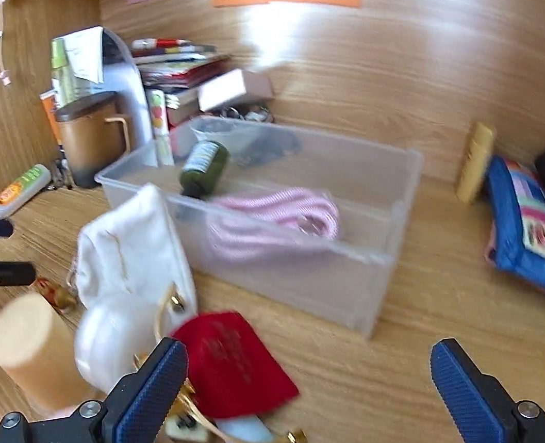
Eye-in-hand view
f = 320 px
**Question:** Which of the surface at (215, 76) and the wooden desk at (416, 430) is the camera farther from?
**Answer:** surface at (215, 76)

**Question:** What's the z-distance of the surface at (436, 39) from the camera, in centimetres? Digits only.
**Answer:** 29.5

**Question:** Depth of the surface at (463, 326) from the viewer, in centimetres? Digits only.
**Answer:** 20.5

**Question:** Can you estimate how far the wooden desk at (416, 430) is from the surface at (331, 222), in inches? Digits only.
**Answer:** 6.8

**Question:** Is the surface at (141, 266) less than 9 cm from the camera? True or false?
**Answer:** False

